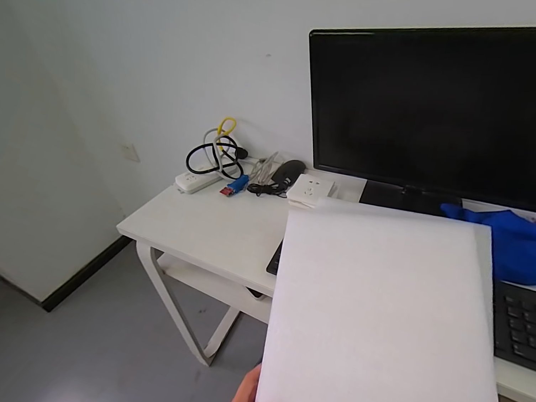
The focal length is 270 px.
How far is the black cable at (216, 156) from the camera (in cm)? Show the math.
Endpoints: (185, 165), (241, 166)
Actual size ~ 15.6 cm
Apparent size = sqrt((241 - 185)**2 + (166 - 165)**2) = 56 px
Depth = focal length * actual size / apparent size = 270 * 15.6 / 56 = 75.2 cm
